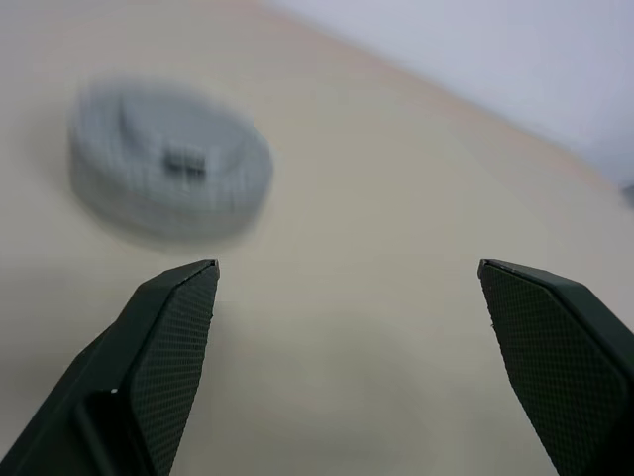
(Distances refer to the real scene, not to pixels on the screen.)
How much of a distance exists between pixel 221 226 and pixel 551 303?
0.134 meters

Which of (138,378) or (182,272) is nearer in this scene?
(138,378)

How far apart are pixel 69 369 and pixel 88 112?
0.133m

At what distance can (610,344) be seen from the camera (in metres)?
0.061

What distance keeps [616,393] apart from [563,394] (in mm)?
12

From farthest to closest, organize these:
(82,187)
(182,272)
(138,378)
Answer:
(82,187), (182,272), (138,378)

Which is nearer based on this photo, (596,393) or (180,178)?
(596,393)

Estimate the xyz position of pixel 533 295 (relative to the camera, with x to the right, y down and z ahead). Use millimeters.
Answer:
(44, 11, 79)

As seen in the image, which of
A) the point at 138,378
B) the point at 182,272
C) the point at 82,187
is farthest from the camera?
the point at 82,187

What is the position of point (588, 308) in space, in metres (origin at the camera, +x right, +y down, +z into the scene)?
(0.048, 0.012, 0.068)

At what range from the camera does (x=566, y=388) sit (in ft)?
0.222

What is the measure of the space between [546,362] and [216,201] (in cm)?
13.3

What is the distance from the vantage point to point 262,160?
196 mm

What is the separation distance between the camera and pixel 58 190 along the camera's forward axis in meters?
0.154

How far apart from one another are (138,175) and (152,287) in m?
0.089

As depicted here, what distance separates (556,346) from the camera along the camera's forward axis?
2.79 inches

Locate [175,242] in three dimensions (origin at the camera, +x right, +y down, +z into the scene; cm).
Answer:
(-5.8, 0.1, 16.1)

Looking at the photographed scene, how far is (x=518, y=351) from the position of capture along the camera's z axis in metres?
0.084

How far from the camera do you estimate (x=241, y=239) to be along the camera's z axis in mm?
182

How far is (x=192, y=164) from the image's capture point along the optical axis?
16.2 centimetres

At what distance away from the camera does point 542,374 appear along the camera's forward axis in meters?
0.075

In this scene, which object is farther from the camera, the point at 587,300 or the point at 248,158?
the point at 248,158

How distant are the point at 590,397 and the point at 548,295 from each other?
0.062ft
